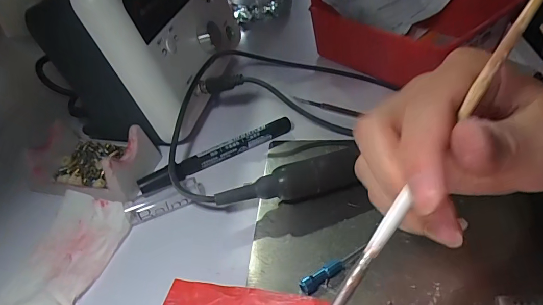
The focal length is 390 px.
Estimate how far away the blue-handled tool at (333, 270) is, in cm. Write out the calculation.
Edge pixels: (299, 286), (365, 246)
Real span across the view ≈ 5.0 cm
Span in pixels = sqrt((365 - 299)^2 + (286 - 246)^2) = 77 px
Distance = focal length * real span / span in pixels = 390 * 5.0 / 77 = 25.3 cm
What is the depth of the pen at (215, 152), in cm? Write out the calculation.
Edge pixels: (139, 187), (291, 124)
Real span across the view ≈ 14.7 cm
Span in pixels = sqrt((291 - 139)^2 + (187 - 124)^2) = 165 px
Distance = focal length * real span / span in pixels = 390 * 14.7 / 165 = 34.7 cm
